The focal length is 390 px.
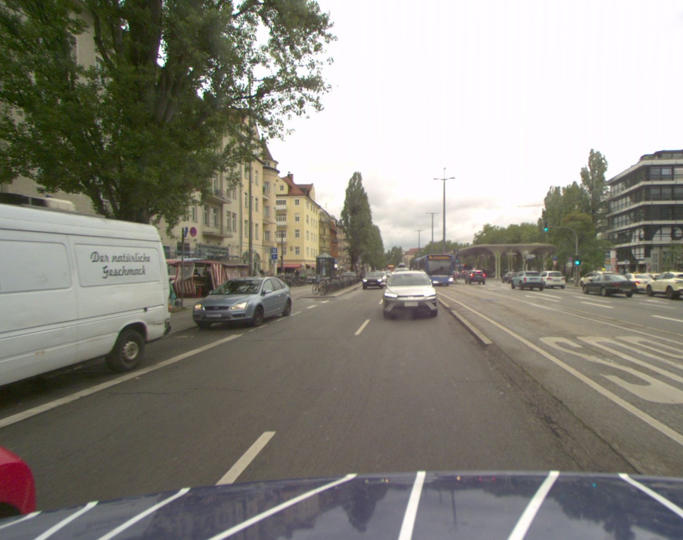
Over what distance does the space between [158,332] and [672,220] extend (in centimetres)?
8099

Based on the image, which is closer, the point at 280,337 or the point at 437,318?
the point at 280,337

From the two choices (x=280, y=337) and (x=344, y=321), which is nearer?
(x=280, y=337)

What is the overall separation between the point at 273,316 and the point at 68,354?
7393 millimetres

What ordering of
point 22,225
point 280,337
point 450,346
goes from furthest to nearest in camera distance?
1. point 280,337
2. point 450,346
3. point 22,225

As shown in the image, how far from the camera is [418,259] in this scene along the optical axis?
1966 inches

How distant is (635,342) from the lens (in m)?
7.33

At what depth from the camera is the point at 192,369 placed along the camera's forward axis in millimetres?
7837

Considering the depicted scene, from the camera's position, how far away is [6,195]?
24049 millimetres

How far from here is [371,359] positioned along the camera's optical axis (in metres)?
7.52

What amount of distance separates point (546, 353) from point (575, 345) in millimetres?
1104

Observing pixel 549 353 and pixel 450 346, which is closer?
pixel 549 353

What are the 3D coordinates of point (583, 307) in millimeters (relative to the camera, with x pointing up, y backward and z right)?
(-1726, -16228, 11178)

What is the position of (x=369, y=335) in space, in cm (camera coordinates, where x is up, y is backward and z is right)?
(-171, -1028, 82)

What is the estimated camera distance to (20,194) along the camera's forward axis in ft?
80.9

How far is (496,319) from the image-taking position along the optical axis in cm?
1151

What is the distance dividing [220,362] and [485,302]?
41.3ft

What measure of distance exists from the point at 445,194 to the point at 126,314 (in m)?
51.1

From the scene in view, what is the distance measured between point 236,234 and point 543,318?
44676 mm

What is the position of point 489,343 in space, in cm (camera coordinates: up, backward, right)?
(-157, -792, 320)

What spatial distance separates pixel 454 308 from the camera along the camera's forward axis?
50.1 feet

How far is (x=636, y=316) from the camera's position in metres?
12.8

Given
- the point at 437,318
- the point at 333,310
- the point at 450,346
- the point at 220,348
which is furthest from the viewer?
the point at 333,310
